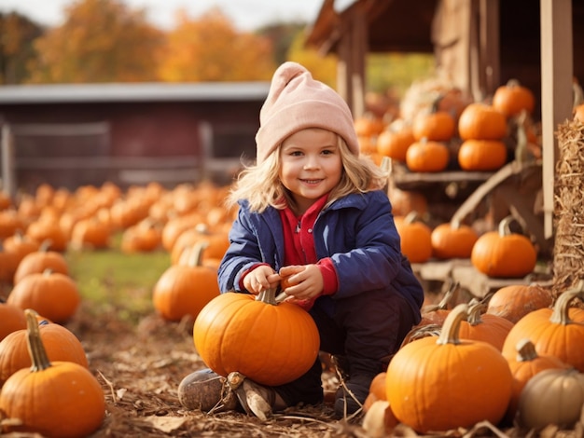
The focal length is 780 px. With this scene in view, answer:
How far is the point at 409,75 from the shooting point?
37062 millimetres

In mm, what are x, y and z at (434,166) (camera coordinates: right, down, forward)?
(1165, -432, 6395)

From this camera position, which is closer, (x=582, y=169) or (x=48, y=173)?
(x=582, y=169)

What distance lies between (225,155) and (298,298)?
726 inches

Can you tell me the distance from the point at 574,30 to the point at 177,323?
21.4 ft

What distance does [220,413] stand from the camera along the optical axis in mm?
3051

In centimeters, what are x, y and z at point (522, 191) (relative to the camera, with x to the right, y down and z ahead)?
(180, -21, 610)

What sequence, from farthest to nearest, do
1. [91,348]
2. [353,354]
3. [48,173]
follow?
[48,173] > [91,348] > [353,354]

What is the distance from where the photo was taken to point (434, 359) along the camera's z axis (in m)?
2.51

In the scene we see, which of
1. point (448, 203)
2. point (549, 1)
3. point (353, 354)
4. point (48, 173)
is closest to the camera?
point (353, 354)

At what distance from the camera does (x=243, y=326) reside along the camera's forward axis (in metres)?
2.95

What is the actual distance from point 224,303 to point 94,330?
2.62 meters

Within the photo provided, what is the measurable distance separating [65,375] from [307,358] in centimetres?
93

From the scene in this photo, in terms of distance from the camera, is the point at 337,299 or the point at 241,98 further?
the point at 241,98

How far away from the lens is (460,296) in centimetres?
520

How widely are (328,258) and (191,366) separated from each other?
1.56m

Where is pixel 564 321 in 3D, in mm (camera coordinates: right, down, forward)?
(966, 365, 2766)

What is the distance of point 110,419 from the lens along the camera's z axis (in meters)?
2.74

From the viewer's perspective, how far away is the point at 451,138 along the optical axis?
6.64m

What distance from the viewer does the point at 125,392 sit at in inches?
133

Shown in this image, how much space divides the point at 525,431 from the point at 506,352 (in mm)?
393

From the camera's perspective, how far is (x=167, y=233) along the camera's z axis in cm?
923
